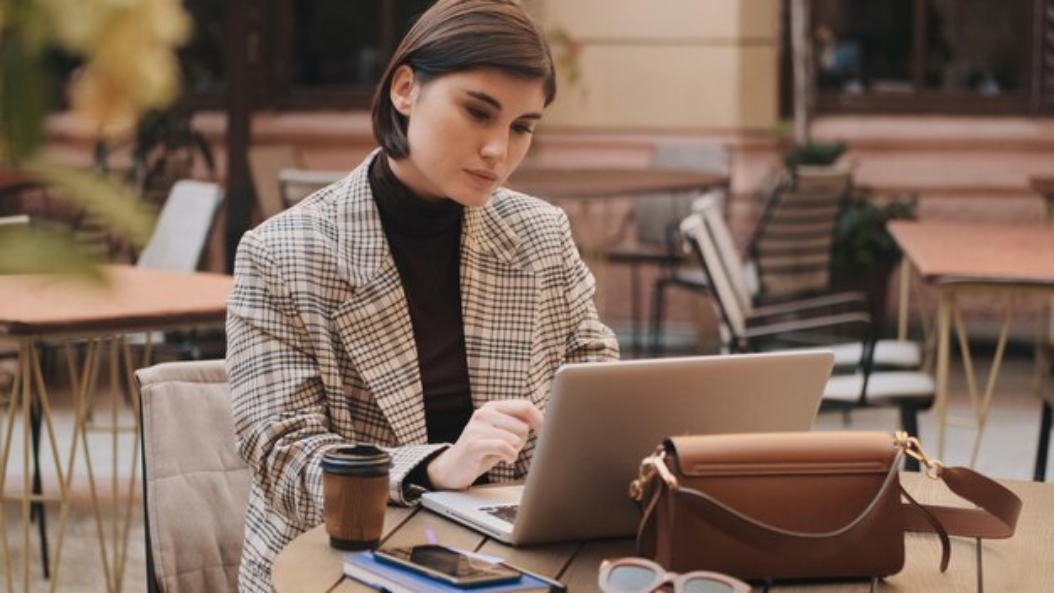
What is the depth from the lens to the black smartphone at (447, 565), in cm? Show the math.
Edges: (384, 548), (510, 583)
Physical size across the view ≈ 12.6 cm
Size in the image = √((510 − 384)² + (583 − 548)²) = 131 px
Focal length ≈ 1740 px
Distance from the camera = focal length × physical size / size in the image = 1740 × 12.6 / 131 = 167.4 cm
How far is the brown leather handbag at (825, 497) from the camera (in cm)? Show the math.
Edges: (638, 510), (1022, 500)
Physical size across the view ≈ 37.8 cm
Size in the image = √((1022 − 638)² + (510 − 500)²) = 384 px
Distance from the camera = focal length × physical size / size in the image = 1740 × 37.8 / 384 = 171.3 cm
